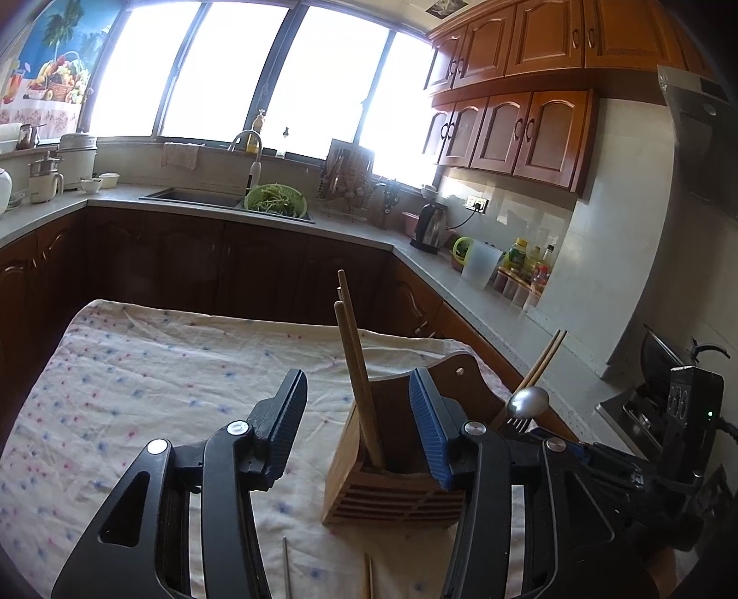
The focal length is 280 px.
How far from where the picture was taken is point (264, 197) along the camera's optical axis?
1287 mm

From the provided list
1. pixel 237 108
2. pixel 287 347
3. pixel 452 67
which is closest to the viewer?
pixel 287 347

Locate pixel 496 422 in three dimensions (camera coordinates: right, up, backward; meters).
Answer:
(0.129, -0.110, -0.221)

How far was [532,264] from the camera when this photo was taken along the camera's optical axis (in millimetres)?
1063

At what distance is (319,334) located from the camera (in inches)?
18.87

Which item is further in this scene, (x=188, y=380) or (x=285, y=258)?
(x=285, y=258)

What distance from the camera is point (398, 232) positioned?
63.70 inches

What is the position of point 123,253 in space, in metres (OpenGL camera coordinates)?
(-1.001, 0.212, -0.921)

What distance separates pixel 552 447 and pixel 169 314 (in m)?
0.50

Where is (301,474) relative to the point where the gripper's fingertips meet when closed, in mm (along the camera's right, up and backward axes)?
(-56, -149, -129)

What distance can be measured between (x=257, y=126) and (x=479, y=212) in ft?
4.49

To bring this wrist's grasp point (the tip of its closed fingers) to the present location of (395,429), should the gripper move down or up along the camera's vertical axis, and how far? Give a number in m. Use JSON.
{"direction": "down", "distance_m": 0.075}

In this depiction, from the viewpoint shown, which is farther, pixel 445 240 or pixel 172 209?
pixel 445 240

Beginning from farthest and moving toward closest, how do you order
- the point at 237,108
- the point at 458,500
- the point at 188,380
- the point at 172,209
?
1. the point at 237,108
2. the point at 172,209
3. the point at 188,380
4. the point at 458,500

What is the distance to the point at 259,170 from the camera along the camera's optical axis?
4.367 feet

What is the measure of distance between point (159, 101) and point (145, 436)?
2005mm

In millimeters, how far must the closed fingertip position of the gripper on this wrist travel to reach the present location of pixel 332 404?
266

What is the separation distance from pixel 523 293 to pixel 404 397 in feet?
3.05

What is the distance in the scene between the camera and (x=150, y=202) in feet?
2.90

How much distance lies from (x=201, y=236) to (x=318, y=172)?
2.646 ft

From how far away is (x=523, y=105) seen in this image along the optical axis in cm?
81.7

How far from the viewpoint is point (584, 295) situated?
0.67 meters

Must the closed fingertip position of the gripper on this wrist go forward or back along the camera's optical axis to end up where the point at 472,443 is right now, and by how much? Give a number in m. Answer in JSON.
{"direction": "back", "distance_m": 0.056}

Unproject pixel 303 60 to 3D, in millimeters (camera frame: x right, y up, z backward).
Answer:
(-328, 1557, -1311)

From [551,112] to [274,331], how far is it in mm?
1192

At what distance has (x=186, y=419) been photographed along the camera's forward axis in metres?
0.27

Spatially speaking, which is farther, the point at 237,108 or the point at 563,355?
the point at 237,108
